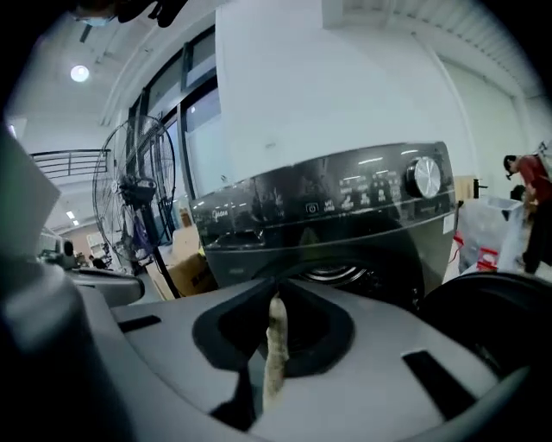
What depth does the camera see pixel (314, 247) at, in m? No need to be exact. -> 0.21 m
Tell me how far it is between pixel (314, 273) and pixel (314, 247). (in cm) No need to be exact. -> 7 cm
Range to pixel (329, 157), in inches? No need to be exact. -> 7 in
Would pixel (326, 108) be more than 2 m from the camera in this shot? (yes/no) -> no
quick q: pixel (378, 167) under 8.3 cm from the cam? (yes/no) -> no
